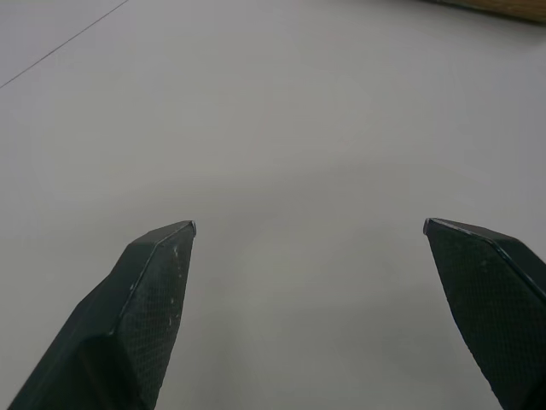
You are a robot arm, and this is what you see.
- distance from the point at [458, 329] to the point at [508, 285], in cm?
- 2.1cm
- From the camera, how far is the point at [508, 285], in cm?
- 6.6cm
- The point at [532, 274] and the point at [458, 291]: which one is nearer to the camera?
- the point at [532, 274]
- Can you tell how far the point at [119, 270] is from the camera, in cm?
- 6.6cm
